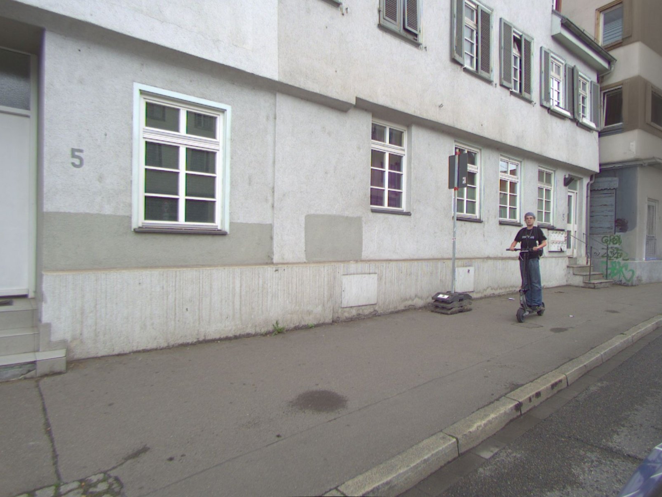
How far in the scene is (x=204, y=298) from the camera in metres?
5.27

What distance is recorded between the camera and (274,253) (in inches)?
239

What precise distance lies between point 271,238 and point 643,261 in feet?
42.6

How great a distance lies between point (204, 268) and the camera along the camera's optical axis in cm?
528

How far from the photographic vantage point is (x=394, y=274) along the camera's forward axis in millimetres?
7514

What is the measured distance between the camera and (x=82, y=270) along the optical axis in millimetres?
4496

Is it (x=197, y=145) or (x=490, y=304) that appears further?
(x=490, y=304)

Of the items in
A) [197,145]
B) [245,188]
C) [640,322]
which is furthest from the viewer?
[640,322]

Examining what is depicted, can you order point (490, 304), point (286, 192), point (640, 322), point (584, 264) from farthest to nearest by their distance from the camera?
point (584, 264) → point (490, 304) → point (640, 322) → point (286, 192)

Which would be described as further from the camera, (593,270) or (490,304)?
(593,270)

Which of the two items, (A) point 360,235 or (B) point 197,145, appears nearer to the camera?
(B) point 197,145

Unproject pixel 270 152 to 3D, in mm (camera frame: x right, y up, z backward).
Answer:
(-894, 1359, -6029)

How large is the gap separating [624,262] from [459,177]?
925 centimetres

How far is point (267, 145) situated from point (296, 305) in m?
2.29

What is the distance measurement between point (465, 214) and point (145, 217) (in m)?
6.80

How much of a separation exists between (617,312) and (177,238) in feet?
26.3

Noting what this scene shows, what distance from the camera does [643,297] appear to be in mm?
10049

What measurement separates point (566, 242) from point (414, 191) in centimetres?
699

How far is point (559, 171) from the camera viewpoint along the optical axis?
12.1m

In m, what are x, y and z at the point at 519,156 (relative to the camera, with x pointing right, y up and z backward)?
(4.94, 2.31, -10.63)

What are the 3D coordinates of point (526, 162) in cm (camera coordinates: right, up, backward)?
(522, 221, -1088)

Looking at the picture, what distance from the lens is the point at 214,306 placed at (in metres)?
5.35

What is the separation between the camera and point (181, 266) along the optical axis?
5168 mm
